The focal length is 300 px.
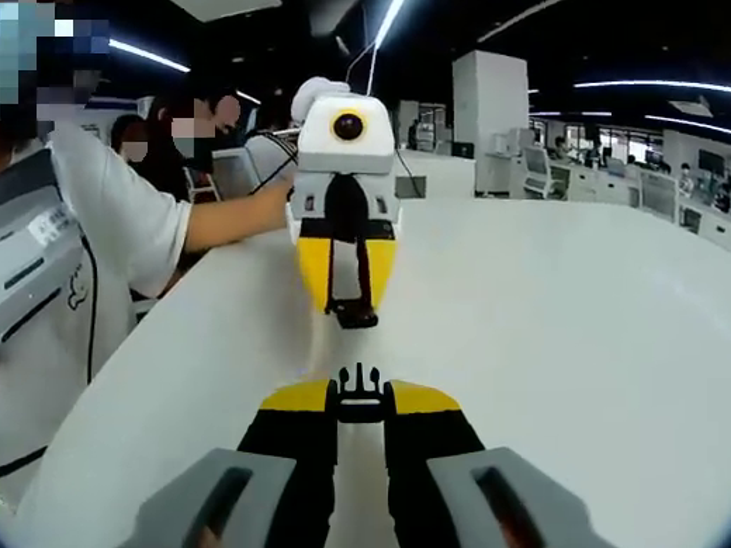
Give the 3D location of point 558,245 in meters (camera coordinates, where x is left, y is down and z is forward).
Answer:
(-0.291, -0.038, 0.378)

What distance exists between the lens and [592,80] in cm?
324.0

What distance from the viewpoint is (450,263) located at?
1.090 feet

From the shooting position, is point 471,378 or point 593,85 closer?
point 471,378

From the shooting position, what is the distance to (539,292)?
259 millimetres

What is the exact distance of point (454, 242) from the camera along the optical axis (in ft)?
1.297

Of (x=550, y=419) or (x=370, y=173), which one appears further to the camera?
(x=370, y=173)

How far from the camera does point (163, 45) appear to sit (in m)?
2.571

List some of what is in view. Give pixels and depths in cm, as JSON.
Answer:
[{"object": "white table", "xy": [589, 340], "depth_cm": 18.3}]

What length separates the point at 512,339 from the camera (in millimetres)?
201

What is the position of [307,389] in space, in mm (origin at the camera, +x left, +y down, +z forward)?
(22, 44, 104)

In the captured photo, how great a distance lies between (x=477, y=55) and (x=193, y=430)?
544.2 centimetres

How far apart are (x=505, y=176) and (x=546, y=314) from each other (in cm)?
460.9

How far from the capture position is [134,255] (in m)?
0.319

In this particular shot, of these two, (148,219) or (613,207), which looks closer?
(148,219)

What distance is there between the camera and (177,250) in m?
0.369

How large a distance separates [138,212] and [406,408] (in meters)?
0.410

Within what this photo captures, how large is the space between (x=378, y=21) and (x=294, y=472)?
4.756 m
